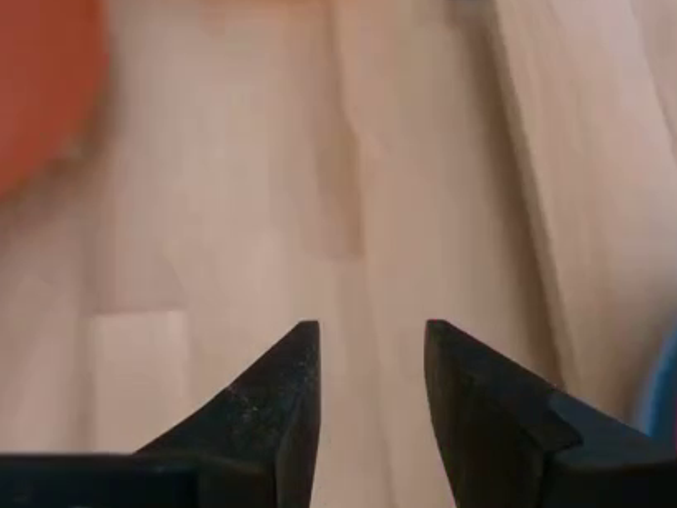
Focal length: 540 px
camera to the point at column 510, row 100 longer than camera to the blue plate near column 662, row 381?
A. No
B. Yes
B
Could you estimate how far the point at column 222, row 310 is from the camera?
A. 25.6 cm
B. 51.2 cm
A
Along the viewing direction, how far away is the point at column 345, row 43?
A. 30.4 cm
B. 15.8 cm
A
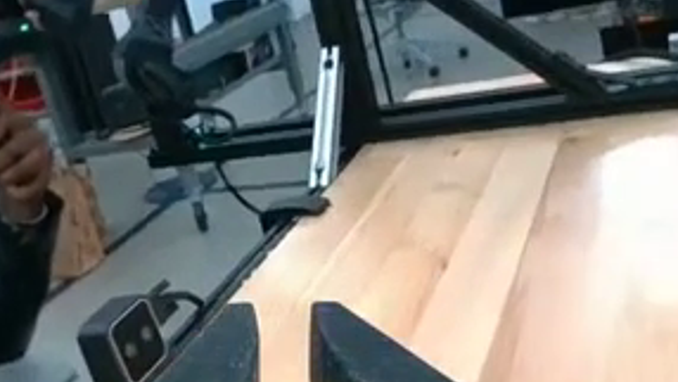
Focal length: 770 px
camera to the point at column 96, row 274 longer than camera to the point at column 432, row 300?
A. Yes
B. No
A
Could you estimate how far the point at column 335, row 150 is from the camera?
A. 125.1 cm
B. 44.3 cm
C. 26.4 cm
D. 74.4 cm
D
Along the viewing direction, how far away is the point at column 667, row 271?
A. 31.7 cm
B. 46.6 cm
B
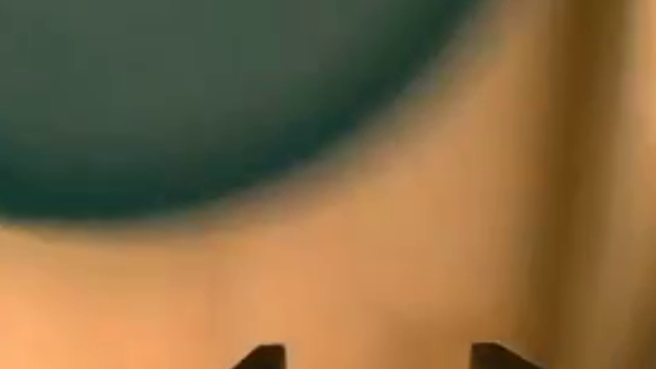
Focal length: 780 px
Could you estimate how far the point at column 458, row 8 is from the camera?
A. 9.7 cm
B. 42.5 cm
C. 4.6 cm
D. 20.3 cm
D
Along the viewing direction, how far away is the point at column 61, row 166?
A. 3.7 cm
B. 8.0 cm
C. 17.1 cm
D. 36.7 cm
C
